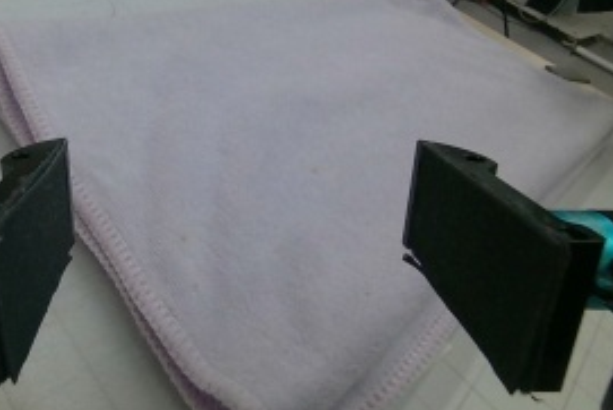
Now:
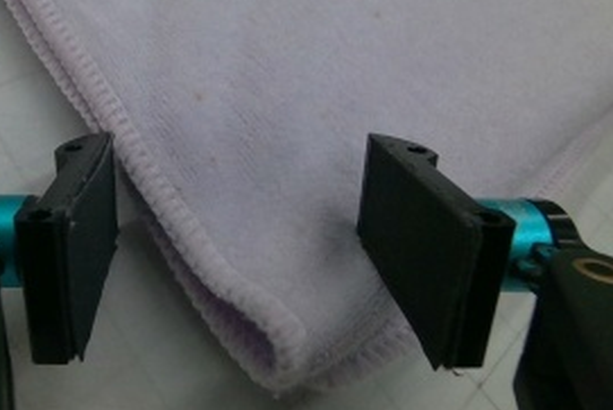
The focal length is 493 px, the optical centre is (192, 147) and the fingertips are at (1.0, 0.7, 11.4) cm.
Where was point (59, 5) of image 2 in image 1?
[78, 171]
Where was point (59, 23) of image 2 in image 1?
[79, 185]
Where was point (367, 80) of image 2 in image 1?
[312, 221]
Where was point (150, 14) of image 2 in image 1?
[145, 177]
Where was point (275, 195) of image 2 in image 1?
[244, 311]
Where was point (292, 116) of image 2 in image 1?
[254, 251]
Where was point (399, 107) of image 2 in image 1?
[335, 242]
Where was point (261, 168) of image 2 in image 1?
[233, 291]
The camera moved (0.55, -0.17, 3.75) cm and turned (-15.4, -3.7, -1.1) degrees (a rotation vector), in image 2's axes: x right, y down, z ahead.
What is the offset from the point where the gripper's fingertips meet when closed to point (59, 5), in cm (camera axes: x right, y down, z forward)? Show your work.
Same point in image 1: (78, 171)
Lens distortion: small
Without the rotation = (78, 171) rotated by (15.4, 3.7, 1.1) degrees = (110, 35)
Parallax in x = 110 - 59 = 51 px
Pixels from centre = 110 - 192 = -82 px
Depth = (focal length * move right - pixels from centre * move ahead) / parallax = (493 * 0.55 - (-82) * 3.75) / 51 = (271.15 - (-307.5)) / 51 = 578.65 / 51 = 11.3 cm
Right of the camera = (x - centre x) * depth / focal length = (59 - 192) * 11.3 / 493 = -3.0 cm
Down from the camera = (y - centre y) * depth / focal length = (5 - 147) * 11.3 / 493 = -3.3 cm
From the fingertips = (right, down, depth) - fingertips = (-3.0, -3.3, 11.3) - (1.0, 0.7, 11.4) = (-4.0, -4.0, -0.1) cm
Between the fingers? no
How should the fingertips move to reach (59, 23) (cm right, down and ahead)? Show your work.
Same point in image 1: (79, 185)
Lens distortion: small
Without the rotation = (79, 185) rotated by (15.4, 3.7, 1.1) degrees = (111, 50)
Parallax in x = 111 - 59 = 52 px
Pixels from centre = 111 - 192 = -81 px
Depth = (focal length * move right - pixels from centre * move ahead) / parallax = (493 * 0.55 - (-81) * 3.75) / 52 = (271.15 - (-303.75)) / 52 = 574.9 / 52 = 11.1 cm
Right of the camera = (x - centre x) * depth / focal length = (59 - 192) * 11.1 / 493 = -3.0 cm
Down from the camera = (y - centre y) * depth / focal length = (23 - 147) * 11.1 / 493 = -2.8 cm
From the fingertips = (right, down, depth) - fingertips = (-3.0, -2.8, 11.1) - (1.0, 0.7, 11.4) = (-4.0, -3.5, -0.3) cm
Between the fingers? no
